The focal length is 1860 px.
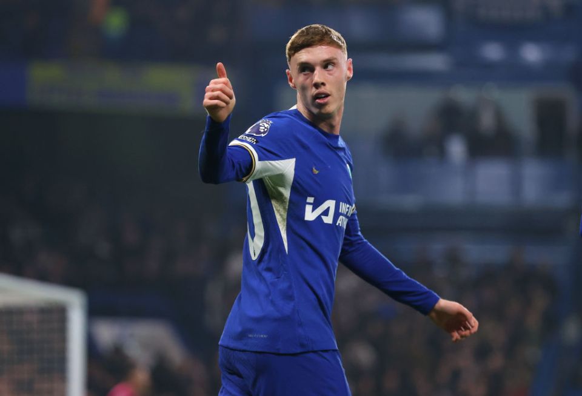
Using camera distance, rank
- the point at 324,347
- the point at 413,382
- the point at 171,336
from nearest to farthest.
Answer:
the point at 324,347 → the point at 413,382 → the point at 171,336

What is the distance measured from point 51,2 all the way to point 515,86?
918 cm

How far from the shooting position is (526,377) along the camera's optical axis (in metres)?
22.6

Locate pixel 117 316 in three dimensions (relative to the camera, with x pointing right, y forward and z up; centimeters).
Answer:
(-248, 2662, -169)

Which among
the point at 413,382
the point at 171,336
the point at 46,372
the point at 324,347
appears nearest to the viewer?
the point at 324,347

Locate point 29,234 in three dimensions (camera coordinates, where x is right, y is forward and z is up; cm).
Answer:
(-393, 2795, -55)

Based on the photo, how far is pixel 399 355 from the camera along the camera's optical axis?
23.7 meters

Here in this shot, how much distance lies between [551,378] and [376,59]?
12.0m

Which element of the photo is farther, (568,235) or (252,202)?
(568,235)

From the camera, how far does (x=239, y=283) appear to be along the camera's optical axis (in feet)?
84.7

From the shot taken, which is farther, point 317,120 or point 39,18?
point 39,18

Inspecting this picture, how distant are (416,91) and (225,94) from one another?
30.7 m

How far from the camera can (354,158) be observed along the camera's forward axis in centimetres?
3353

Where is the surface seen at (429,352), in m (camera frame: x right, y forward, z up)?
(1.78, 23.91, -1.98)

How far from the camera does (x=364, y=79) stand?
35437mm

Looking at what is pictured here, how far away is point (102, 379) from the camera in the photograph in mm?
21906

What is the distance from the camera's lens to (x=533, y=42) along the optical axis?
3512 cm

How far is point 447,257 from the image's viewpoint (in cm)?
2850

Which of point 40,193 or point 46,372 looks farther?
point 40,193

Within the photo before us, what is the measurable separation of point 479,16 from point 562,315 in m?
8.10

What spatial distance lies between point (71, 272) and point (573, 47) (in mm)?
12402

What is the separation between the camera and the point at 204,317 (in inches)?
1054

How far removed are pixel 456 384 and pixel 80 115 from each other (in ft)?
41.1
